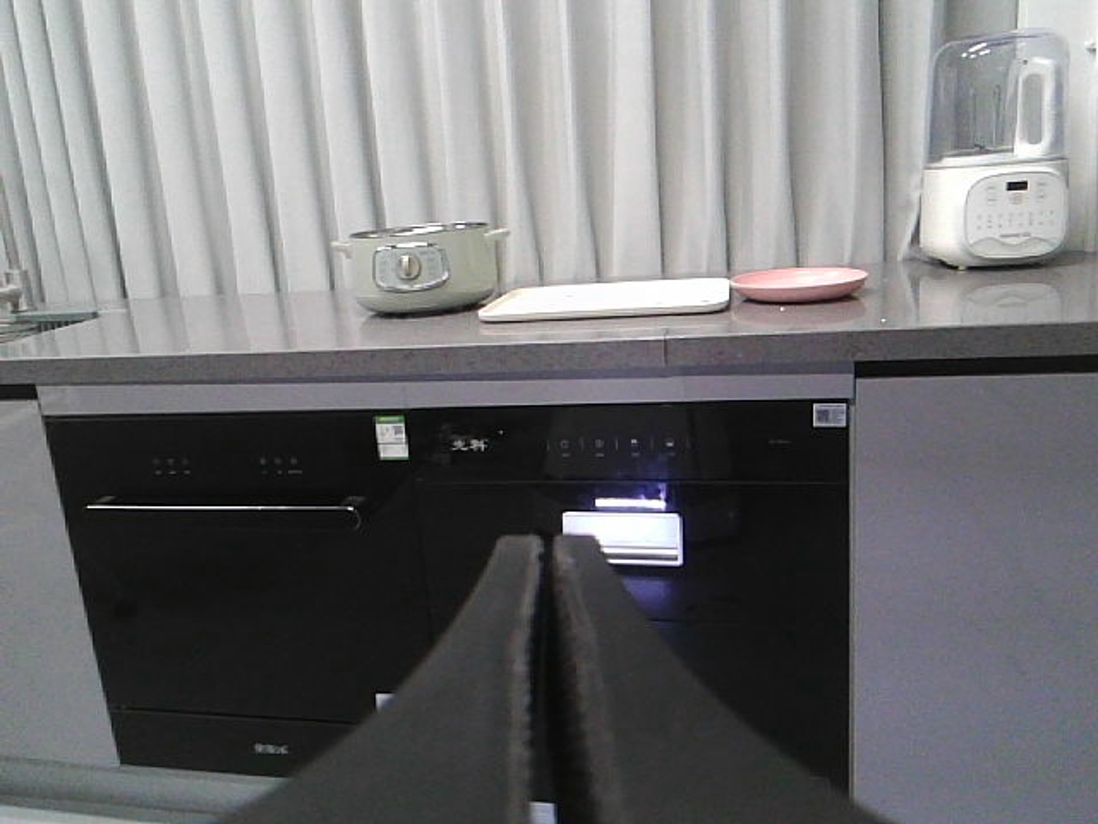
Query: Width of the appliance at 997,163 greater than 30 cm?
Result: no
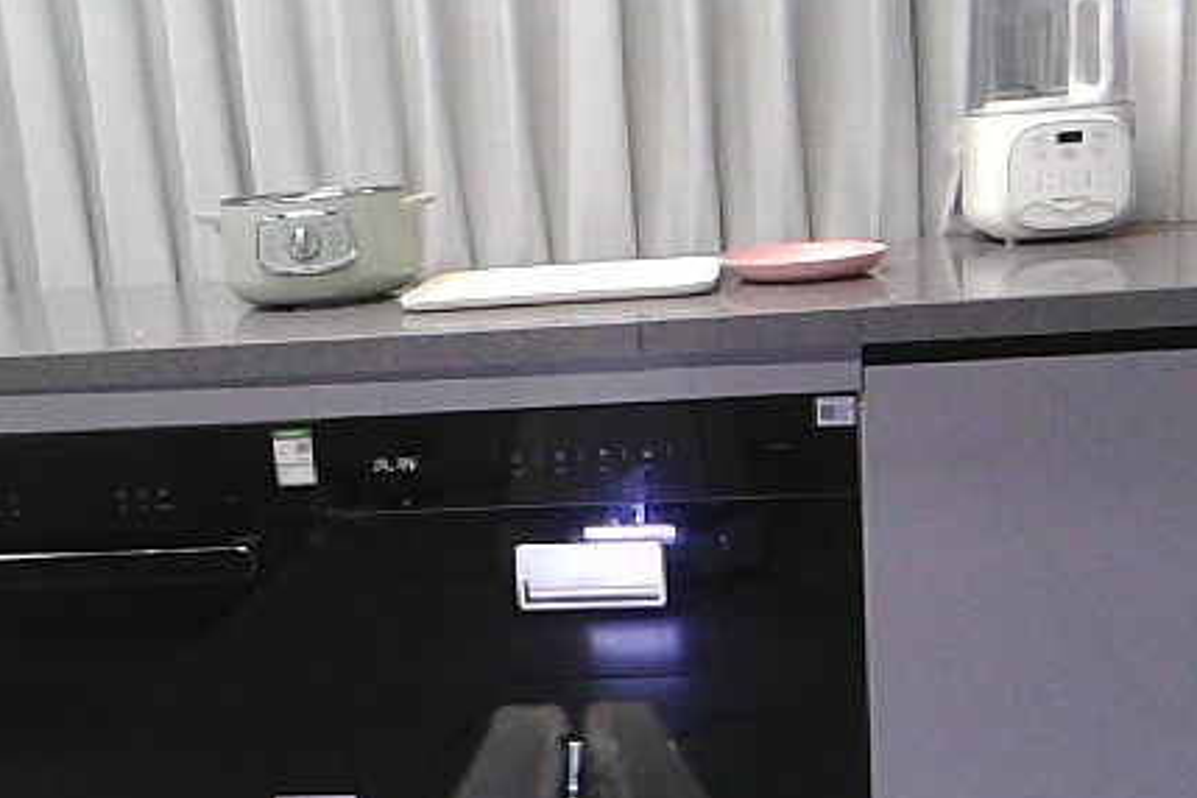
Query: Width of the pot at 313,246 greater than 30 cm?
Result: no
